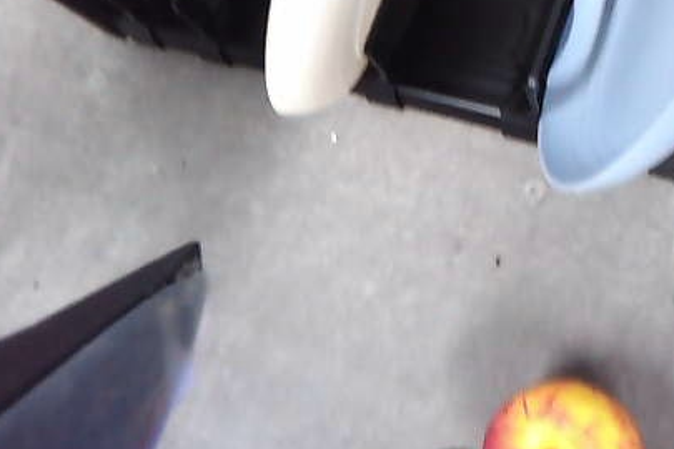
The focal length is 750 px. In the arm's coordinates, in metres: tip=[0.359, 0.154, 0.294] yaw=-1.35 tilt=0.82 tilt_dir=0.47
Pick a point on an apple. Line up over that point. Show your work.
Apple: pixel (563, 441)
Going straight down, the gripper lands at: (564, 375)
Offset right in the image ≈ -0.001 m
Offset up in the image ≈ -0.026 m
Image right, in the arm's axes = (cos(yaw), sin(yaw)) = (cos(-1.35), sin(-1.35)) = (0.219, -0.976)
Image up, in the arm's axes = (-sin(yaw), cos(yaw)) = (0.976, 0.219)
Move = offset right * image right + offset up * image up = -0.001 * (0.219, -0.976) + (-0.026) * (0.976, 0.219) = (-0.026, -0.005) m
Goal = tip + move = (0.359, 0.154) + (-0.026, -0.005) = (0.333, 0.149) m
Distance to move = sqrt((-0.026)^2 + (-0.005)^2) = 0.026 m
Lined up to begin with (within 0.02 m)? 0.026 >= 0.02, so no
